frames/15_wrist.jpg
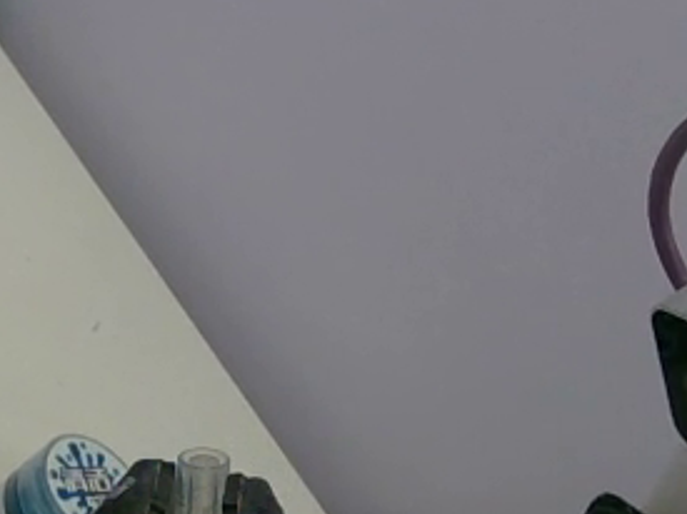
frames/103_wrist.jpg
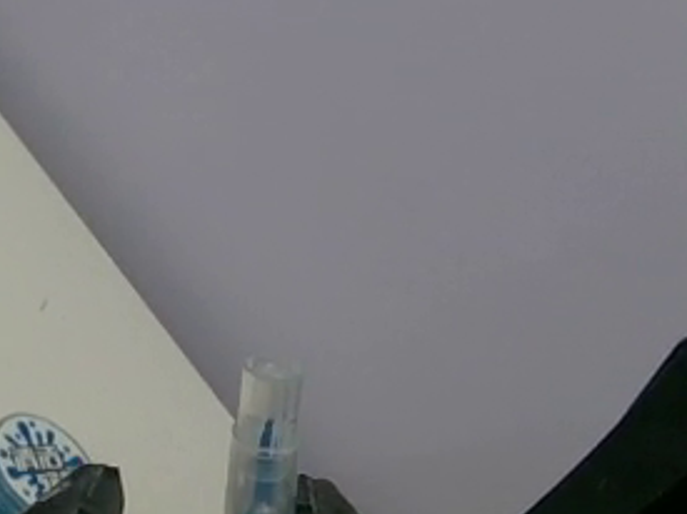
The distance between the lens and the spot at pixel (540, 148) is 72.4 centimeters.
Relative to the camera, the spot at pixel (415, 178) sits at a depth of 75.2 centimeters.
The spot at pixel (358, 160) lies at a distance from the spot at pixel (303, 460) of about 24.4 centimeters.
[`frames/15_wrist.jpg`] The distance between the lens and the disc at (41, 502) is 41.8 centimeters.
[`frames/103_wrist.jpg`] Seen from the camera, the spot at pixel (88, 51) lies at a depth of 82.4 centimeters.
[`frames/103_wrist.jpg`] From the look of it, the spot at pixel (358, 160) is 76.3 centimeters from the camera.
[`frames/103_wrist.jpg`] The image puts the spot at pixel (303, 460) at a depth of 79.5 centimeters.
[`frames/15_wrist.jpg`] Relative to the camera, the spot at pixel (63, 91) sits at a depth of 86.6 centimeters.
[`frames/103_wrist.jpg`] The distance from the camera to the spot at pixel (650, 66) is 69.8 centimeters.
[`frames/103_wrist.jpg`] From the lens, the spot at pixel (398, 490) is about 77.3 centimeters away.
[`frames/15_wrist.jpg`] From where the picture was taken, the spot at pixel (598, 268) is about 71.8 centimeters away.
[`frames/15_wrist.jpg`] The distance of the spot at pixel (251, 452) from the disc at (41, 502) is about 31.1 centimeters.
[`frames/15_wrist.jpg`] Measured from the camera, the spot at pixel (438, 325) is 75.9 centimeters away.
